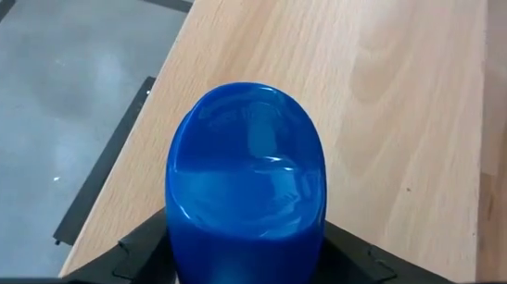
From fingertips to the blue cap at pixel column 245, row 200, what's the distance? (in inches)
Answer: Something like 1.6 inches.
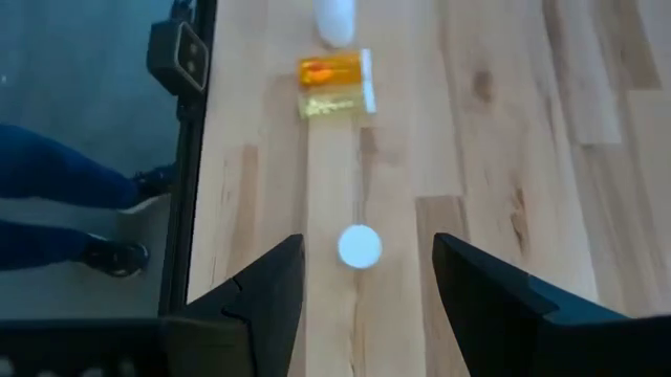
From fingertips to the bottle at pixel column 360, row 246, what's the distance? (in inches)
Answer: Something like 4.0 inches.
